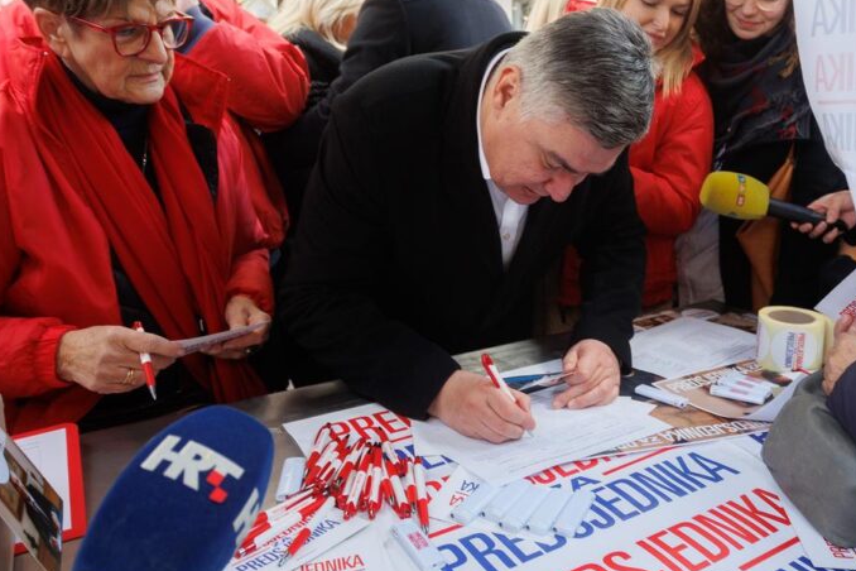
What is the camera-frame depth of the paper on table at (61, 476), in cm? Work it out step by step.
Edge pixels: (44, 429), (67, 542)
Actual size across the view ≈ 19.1 cm
Apparent size = sqrt((67 - 44)^2 + (542 - 429)^2) = 115 px
Focal length ≈ 730 px
Distance from the camera = focal length * actual size / apparent size = 730 * 19.1 / 115 = 121.2 cm
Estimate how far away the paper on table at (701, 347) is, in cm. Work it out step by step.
Edge pixels: (631, 364), (754, 334)
Actual size across the view ≈ 31.4 cm
Apparent size = sqrt((754 - 631)^2 + (364 - 334)^2) = 127 px
Distance from the camera = focal length * actual size / apparent size = 730 * 31.4 / 127 = 180.5 cm
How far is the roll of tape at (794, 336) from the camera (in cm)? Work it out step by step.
Edge pixels: (756, 340), (831, 340)
Actual size across the view ≈ 16.2 cm
Apparent size = 831 - 756 = 75 px
Distance from the camera = focal length * actual size / apparent size = 730 * 16.2 / 75 = 157.7 cm
